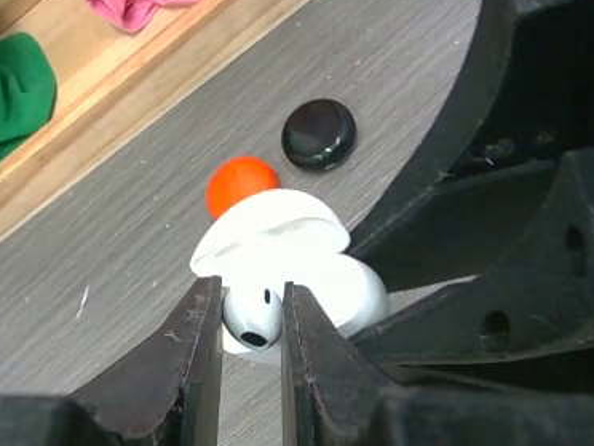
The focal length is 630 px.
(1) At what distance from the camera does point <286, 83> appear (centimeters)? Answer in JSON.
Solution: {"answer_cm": 44.3}
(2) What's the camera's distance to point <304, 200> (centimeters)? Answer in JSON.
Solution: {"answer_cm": 16.3}
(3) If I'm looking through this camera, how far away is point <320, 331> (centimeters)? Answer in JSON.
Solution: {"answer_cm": 11.0}
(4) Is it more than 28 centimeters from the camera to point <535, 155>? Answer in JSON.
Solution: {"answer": false}
